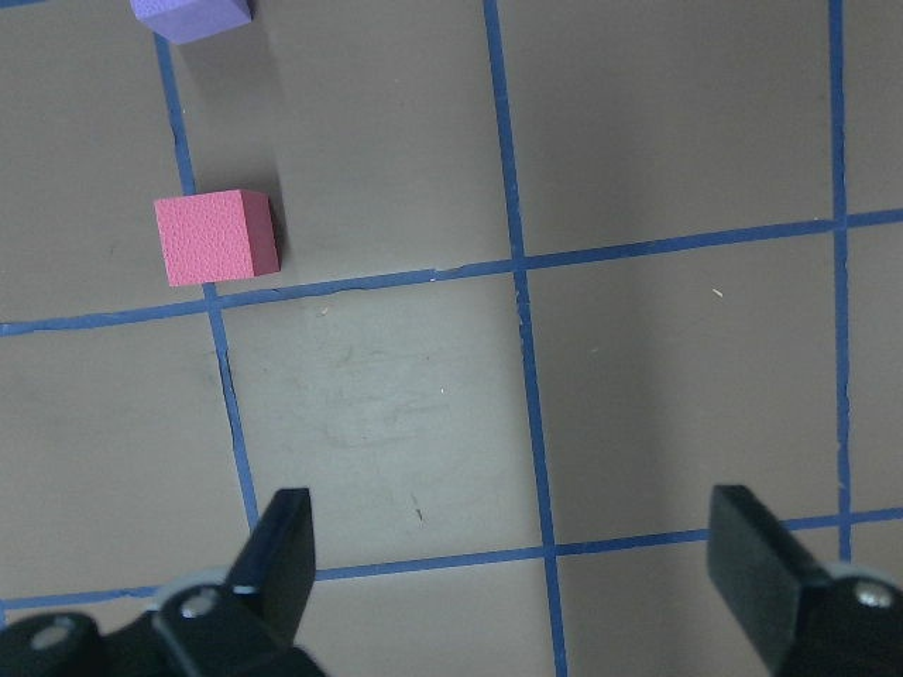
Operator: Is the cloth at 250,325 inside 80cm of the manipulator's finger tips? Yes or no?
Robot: Not found.
